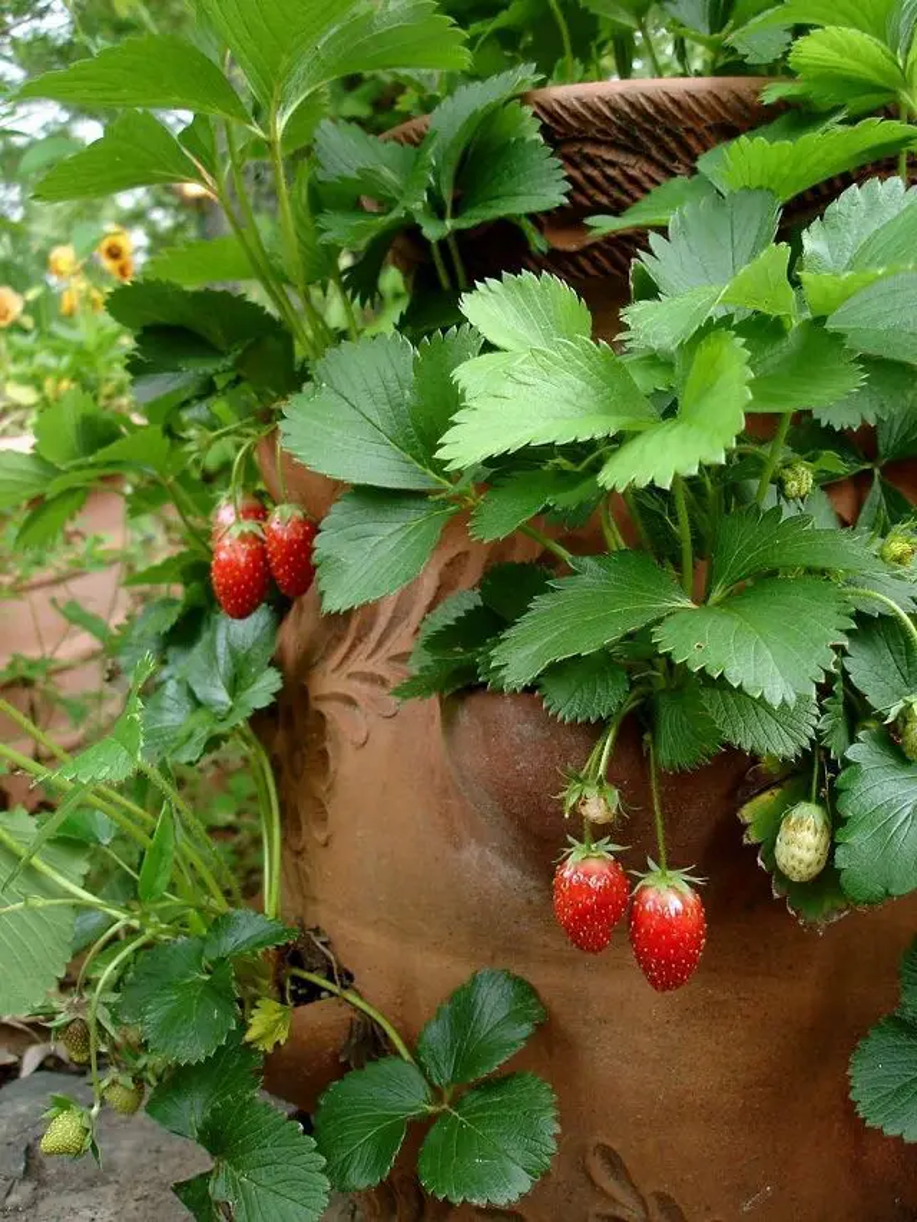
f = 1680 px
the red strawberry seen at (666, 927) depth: 46.4 centimeters
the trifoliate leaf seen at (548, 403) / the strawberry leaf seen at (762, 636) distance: 8.0 centimeters
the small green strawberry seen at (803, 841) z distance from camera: 46.7 centimeters
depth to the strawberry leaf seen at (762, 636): 42.6 centimeters
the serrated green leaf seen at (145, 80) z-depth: 50.8 centimeters
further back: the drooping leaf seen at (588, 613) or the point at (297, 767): The point at (297, 767)
